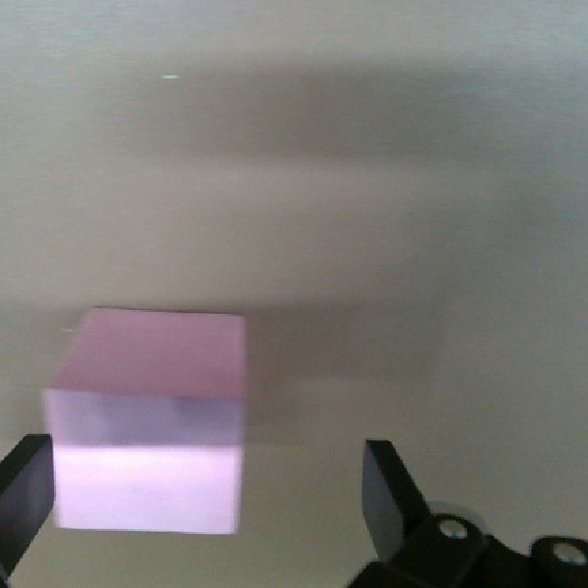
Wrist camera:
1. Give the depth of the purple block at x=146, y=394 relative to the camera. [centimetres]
16.9
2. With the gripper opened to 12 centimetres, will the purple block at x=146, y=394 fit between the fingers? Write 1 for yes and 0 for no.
1
